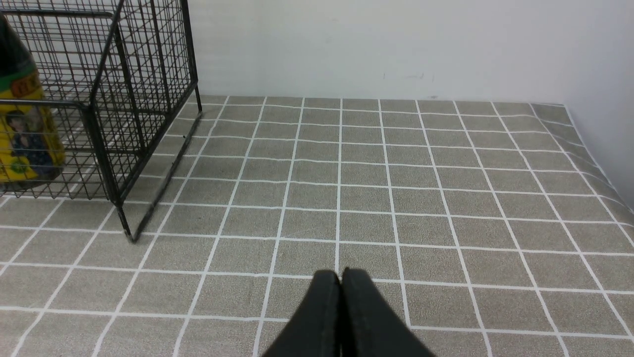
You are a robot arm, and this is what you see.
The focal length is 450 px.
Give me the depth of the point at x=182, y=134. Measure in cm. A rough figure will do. 50 cm
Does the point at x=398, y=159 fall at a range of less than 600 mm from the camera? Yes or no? yes
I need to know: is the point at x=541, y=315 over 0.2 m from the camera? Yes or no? yes
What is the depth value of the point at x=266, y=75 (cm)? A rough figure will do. 58 cm
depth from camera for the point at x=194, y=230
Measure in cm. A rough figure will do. 37 cm
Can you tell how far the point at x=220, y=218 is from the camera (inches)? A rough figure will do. 15 in
